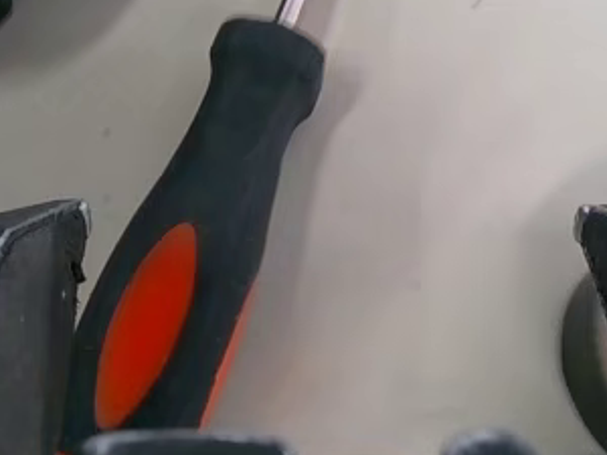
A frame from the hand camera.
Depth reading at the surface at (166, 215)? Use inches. 5.3 inches
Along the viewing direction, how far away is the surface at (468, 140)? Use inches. 6.2 inches
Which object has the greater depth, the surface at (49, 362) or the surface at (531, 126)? The surface at (531, 126)
